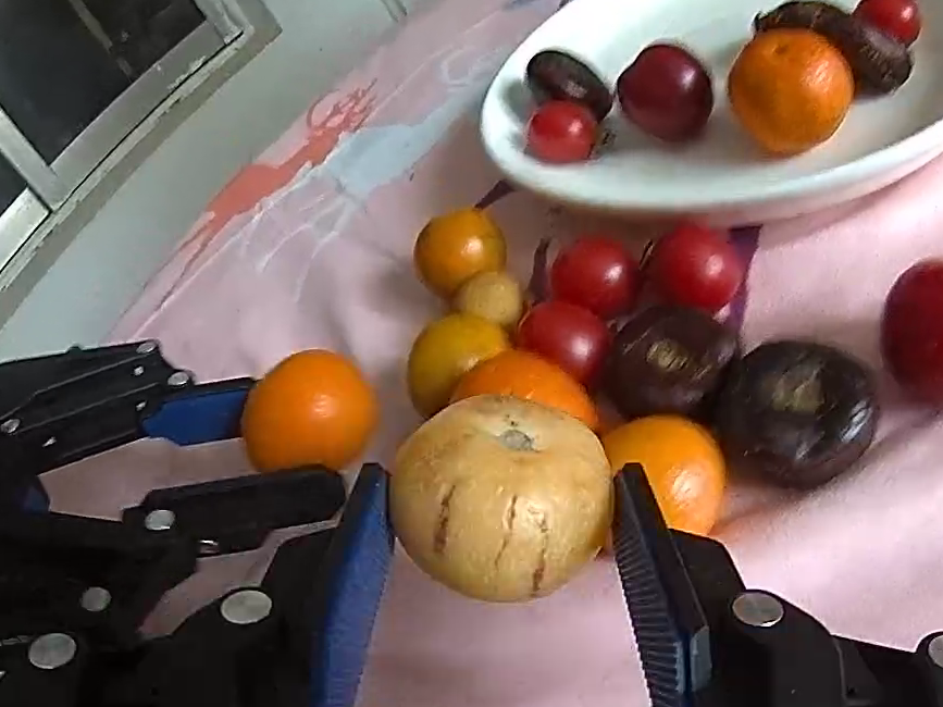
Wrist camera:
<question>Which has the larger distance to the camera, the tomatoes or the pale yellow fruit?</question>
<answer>The tomatoes</answer>
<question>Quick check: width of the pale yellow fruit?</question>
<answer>39 millimeters</answer>
